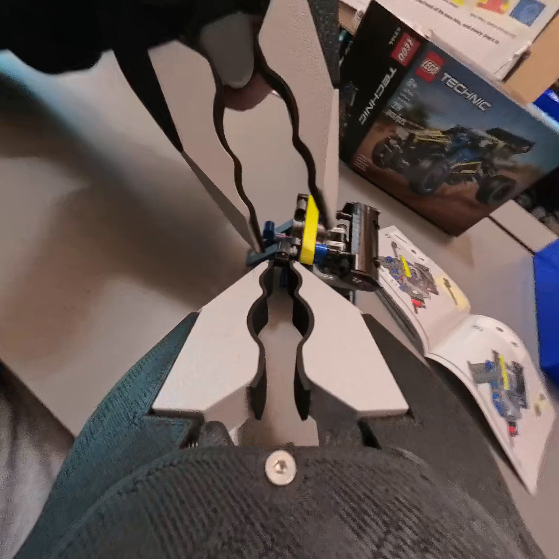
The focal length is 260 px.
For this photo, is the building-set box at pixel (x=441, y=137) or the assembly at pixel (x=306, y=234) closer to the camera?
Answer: The assembly.
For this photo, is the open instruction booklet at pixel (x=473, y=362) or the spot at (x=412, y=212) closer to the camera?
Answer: The open instruction booklet at pixel (x=473, y=362).
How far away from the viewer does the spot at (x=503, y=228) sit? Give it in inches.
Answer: 18.4 inches.
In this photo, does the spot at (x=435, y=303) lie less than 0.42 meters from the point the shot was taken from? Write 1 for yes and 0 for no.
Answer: 1
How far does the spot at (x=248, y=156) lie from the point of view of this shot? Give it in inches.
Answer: 11.6 inches.
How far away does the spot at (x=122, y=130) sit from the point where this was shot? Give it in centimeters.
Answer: 24.1 centimeters.
